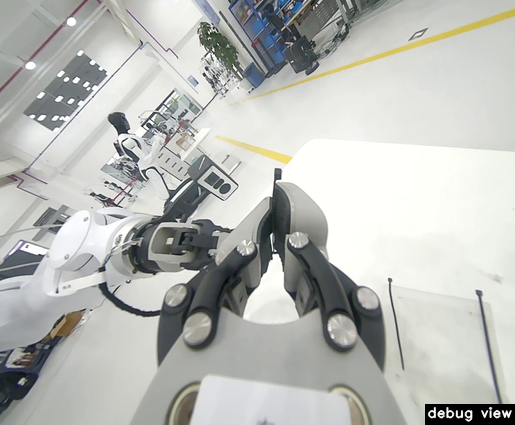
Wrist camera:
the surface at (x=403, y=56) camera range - 1.6 m.
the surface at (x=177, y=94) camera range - 5.4 m.
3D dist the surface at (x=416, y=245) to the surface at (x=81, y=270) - 0.4 m.
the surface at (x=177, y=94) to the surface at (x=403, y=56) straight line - 5.7 m.
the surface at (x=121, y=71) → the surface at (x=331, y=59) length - 5.4 m.
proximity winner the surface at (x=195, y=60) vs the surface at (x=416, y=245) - The surface at (x=416, y=245).
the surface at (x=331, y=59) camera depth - 2.7 m.
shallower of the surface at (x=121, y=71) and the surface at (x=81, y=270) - The surface at (x=81, y=270).
